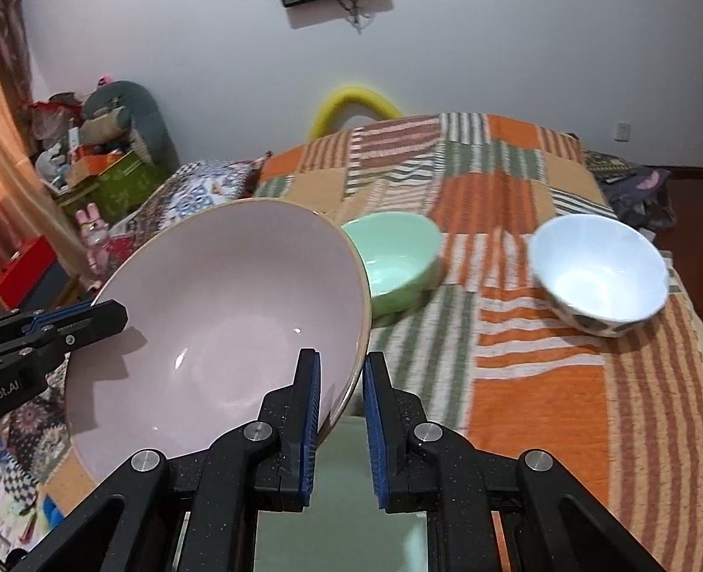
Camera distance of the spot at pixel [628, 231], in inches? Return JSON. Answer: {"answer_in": 11.1}
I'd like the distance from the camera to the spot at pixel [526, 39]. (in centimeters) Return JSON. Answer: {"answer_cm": 104.8}
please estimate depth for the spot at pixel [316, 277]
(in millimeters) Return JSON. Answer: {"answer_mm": 167}
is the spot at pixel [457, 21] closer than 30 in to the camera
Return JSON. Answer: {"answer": false}
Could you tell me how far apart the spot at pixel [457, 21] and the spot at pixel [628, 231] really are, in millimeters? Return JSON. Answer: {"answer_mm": 1220}
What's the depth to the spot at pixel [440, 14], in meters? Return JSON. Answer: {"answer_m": 1.046}
